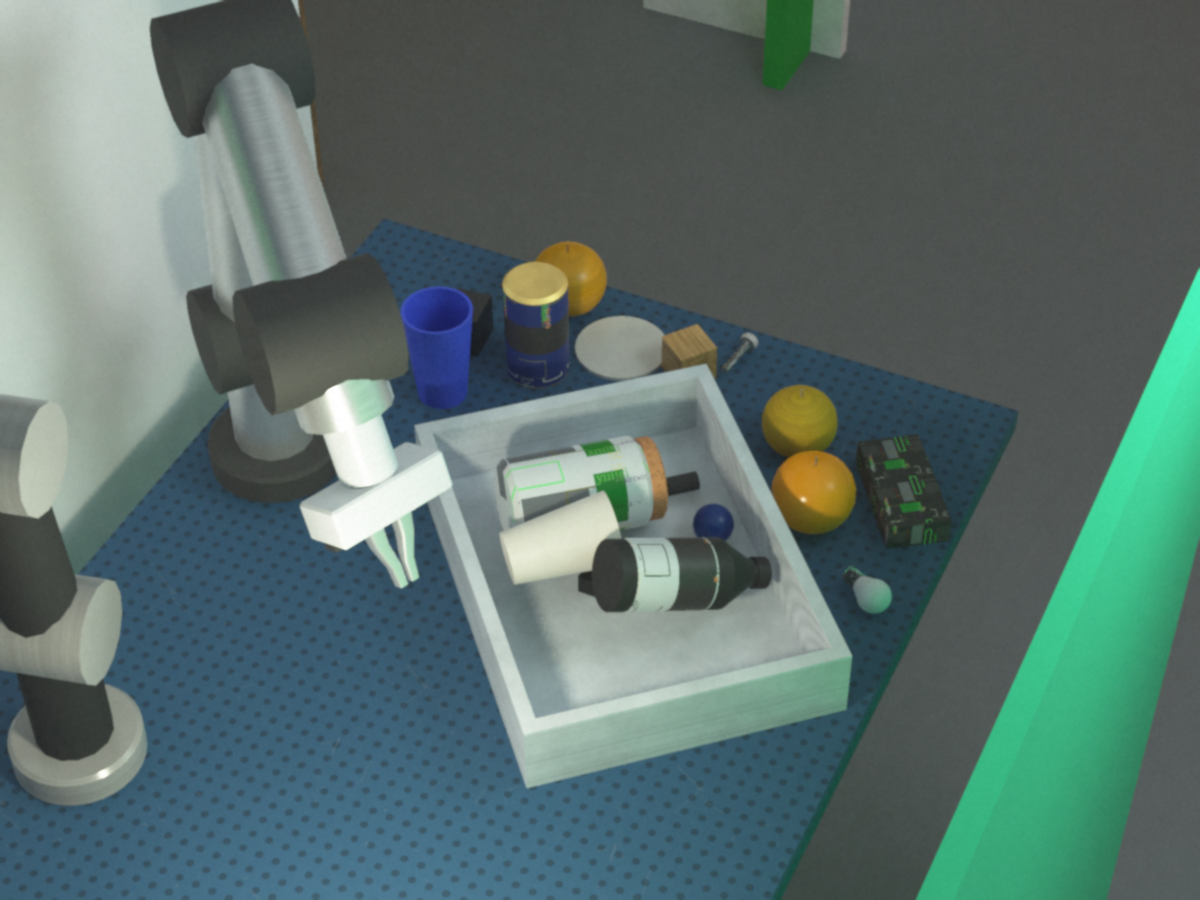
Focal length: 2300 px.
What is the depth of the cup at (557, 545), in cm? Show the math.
Real size ≈ 10.7 cm
Endpoints: (507, 566), (616, 522)
Size in pixels = √((616 - 507)² + (566 - 522)²) = 118 px
Depth = focal length × real size / size in pixels = 2300 × 10.7 / 118 = 208.6 cm
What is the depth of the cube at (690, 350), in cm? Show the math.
Real size ≈ 5.6 cm
Endpoints: (662, 349), (716, 351)
Size in pixels = √((716 - 662)² + (351 - 349)²) = 54 px
Depth = focal length × real size / size in pixels = 2300 × 5.6 / 54 = 238.5 cm
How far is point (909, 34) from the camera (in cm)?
434.5
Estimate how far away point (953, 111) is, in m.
4.170
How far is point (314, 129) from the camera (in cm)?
392.5
